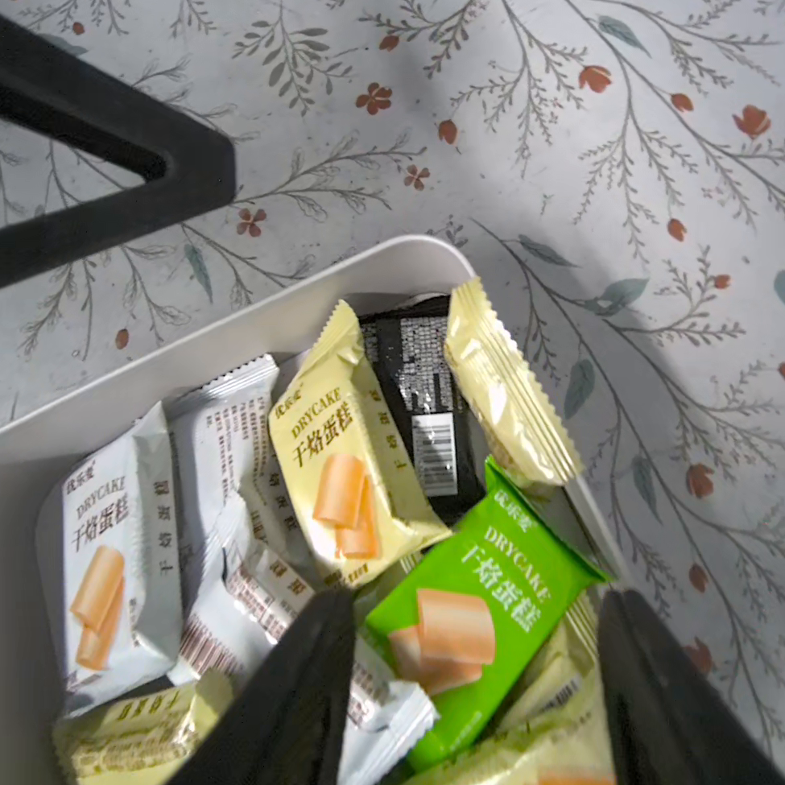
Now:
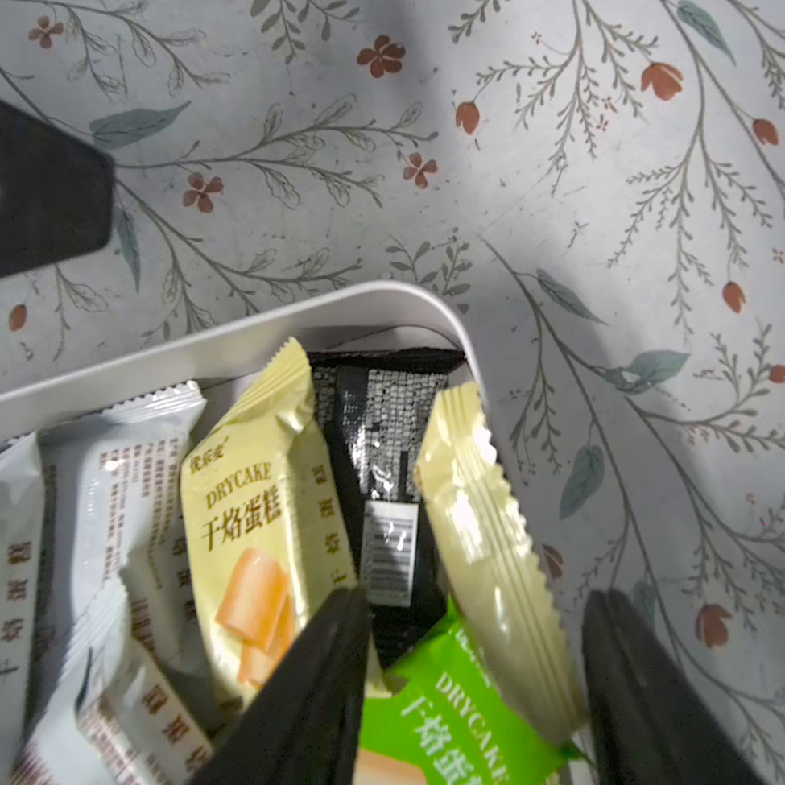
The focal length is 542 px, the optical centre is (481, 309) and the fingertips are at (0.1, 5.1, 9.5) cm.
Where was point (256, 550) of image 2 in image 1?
[336, 453]
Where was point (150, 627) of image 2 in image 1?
[264, 531]
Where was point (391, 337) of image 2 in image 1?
[413, 299]
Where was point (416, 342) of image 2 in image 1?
[433, 295]
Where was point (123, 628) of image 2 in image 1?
[247, 525]
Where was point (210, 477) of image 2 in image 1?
[292, 416]
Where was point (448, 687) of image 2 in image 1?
[494, 536]
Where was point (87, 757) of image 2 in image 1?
[236, 612]
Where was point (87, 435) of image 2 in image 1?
[194, 408]
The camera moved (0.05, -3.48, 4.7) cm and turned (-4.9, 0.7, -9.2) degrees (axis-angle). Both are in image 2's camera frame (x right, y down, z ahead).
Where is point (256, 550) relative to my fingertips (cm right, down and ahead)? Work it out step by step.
Same point in image 1: (336, 453)
Lens distortion: small
With the camera's turn undone = (336, 453) rotated by (4.9, -0.7, 9.2) degrees = (314, 380)
Parallax in y = 380 - 550 = -170 px
Pixels from centre = 380 - 309 = 71 px
Depth = (focal length · move down - pixels from centre · move ahead) / parallax = (542 · (-3.48) - 71 · 4.7) / (-170) = (-1886.16 - 333.7) / (-170) = -2219.86 / (-170) = 13.1 cm
Right of the camera ≈ -5.4 cm
Down from the camera ≈ 5.4 cm
From the fingertips = (right, down, depth) - fingertips = (-5.4, 5.4, 13.1) - (0.1, 5.1, 9.5) = (-5.5, 0.3, 3.6) cm
Between the fingers? no
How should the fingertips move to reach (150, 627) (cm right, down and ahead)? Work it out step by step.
Same point in image 1: (264, 531)
Lens distortion: small
With the camera's turn undone = (264, 531) rotated by (4.9, -0.7, 9.2) degrees = (234, 443)
Parallax in y = 443 - 627 = -184 px
Pixels from centre = 443 - 309 = 134 px
Depth = (focal length · move down - pixels from centre · move ahead) / parallax = (542 · (-3.48) - 134 · 4.7) / (-184) = (-1886.16 - 629.8) / (-184) = -2515.96 / (-184) = 13.7 cm
Right of the camera ≈ -8.4 cm
Down from the camera ≈ 7.5 cm
From the fingertips = (right, down, depth) - fingertips = (-8.4, 7.5, 13.7) - (0.1, 5.1, 9.5) = (-8.5, 2.4, 4.2) cm
Between the fingers? no
